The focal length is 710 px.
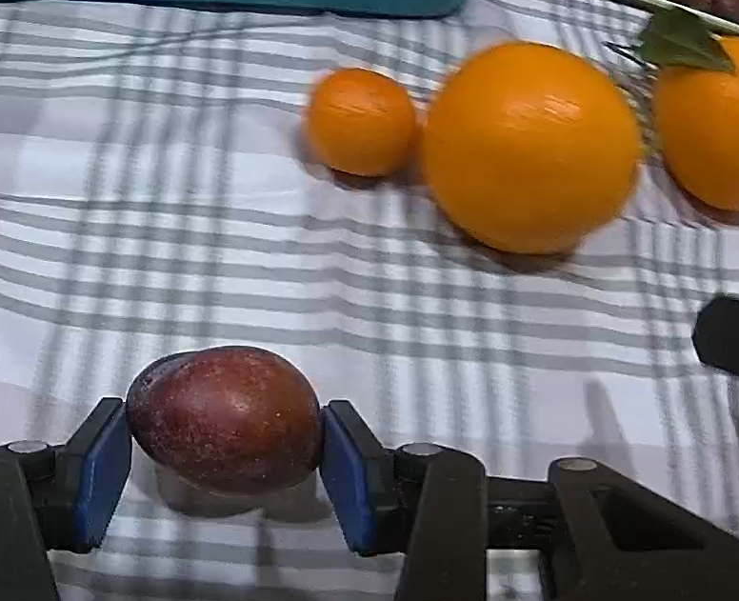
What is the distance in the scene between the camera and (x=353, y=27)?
0.279 meters

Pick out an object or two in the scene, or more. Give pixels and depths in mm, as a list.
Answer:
- plum (226, 421): 135 mm
- small mandarin (361, 121): 224 mm

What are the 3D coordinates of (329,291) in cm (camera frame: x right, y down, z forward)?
(-1.2, -0.3, 21.9)

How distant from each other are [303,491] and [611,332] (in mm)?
118

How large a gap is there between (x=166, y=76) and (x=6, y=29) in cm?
7.7

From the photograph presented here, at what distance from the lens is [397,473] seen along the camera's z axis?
11.2cm

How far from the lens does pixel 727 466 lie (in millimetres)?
217

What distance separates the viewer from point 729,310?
0.169 meters

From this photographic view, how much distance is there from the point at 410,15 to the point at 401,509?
245mm

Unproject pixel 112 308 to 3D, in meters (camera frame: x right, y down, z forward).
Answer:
(-0.076, 0.003, 0.201)

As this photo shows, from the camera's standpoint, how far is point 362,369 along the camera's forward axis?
0.209 metres

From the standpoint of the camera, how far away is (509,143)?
0.200m

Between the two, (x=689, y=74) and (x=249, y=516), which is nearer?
(x=249, y=516)

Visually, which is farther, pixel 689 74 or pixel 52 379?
pixel 689 74

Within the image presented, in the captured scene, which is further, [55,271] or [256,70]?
[256,70]

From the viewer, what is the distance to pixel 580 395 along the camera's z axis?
21.9 cm

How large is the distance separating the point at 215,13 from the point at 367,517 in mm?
240

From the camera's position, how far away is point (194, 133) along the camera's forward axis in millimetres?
241
